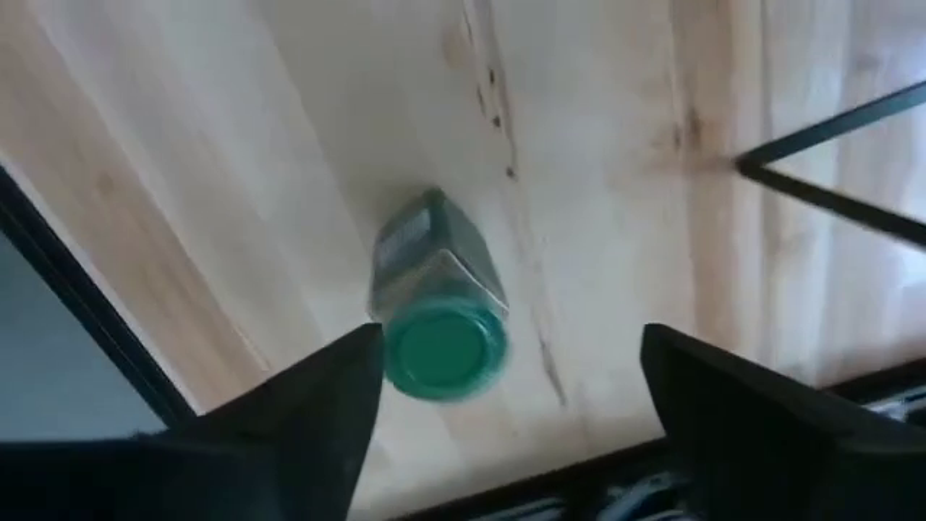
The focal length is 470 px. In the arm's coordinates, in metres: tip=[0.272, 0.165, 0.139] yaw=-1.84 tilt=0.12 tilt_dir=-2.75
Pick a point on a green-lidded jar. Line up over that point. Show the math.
Green-lidded jar: pixel (433, 307)
Going straight down, the gripper lands at: (471, 174)
Error right in the image: about -0.019 m
Error up in the image: about -0.015 m
Image right, in the arm's axes = (cos(yaw), sin(yaw)) = (cos(-1.84), sin(-1.84)) = (-0.266, -0.964)
Image up, in the arm's axes = (-sin(yaw), cos(yaw)) = (0.964, -0.266)
Move = error right * image right + error up * image up = -0.019 * (-0.266, -0.964) + (-0.015) * (0.964, -0.266) = (-0.009, 0.022) m
Target = tip + move = (0.272, 0.165) + (-0.009, 0.022) = (0.263, 0.187) m
Distance to move = sqrt((-0.009)^2 + 0.022^2) = 0.024 m
Lined up before moving (within 0.02 m)? 0.024 >= 0.02, so no
